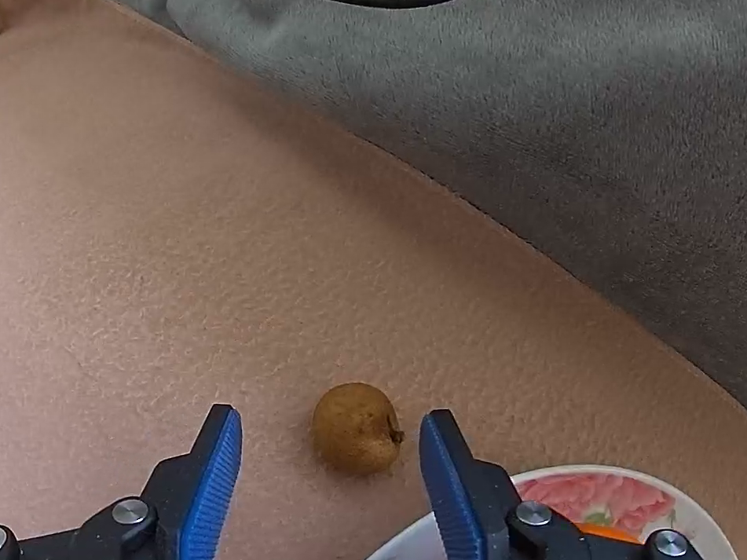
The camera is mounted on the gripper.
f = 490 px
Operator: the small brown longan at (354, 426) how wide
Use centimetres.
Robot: 2.8 centimetres
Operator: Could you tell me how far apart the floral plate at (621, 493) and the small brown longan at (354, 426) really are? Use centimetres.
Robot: 9.1 centimetres
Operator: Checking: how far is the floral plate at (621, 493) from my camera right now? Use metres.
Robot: 0.125 metres
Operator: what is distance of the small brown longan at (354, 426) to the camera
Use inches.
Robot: 5.5 inches
